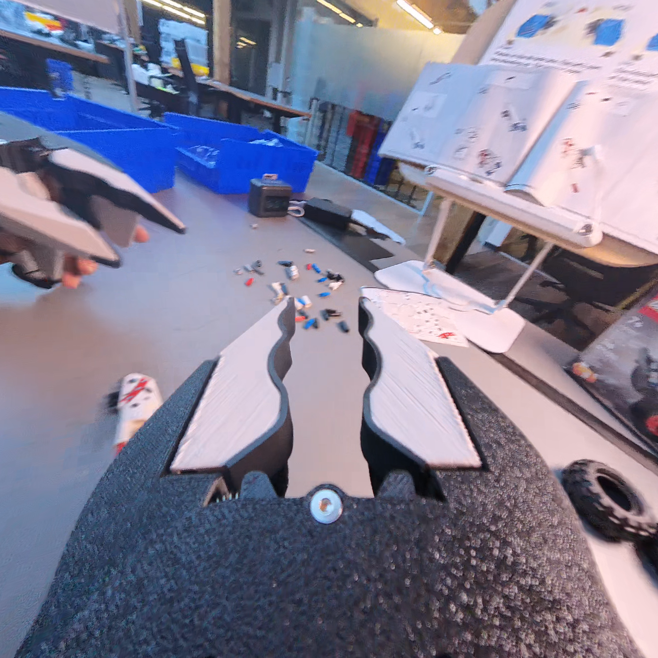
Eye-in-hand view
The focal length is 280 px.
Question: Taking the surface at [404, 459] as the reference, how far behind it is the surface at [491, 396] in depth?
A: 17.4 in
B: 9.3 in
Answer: B

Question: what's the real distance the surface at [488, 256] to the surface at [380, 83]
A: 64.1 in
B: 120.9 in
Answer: B

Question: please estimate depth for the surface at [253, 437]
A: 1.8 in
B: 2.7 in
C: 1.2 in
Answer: B

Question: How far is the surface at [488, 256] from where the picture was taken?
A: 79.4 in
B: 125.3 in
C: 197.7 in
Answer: B

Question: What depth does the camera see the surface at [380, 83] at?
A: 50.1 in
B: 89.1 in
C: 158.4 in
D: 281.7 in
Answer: C

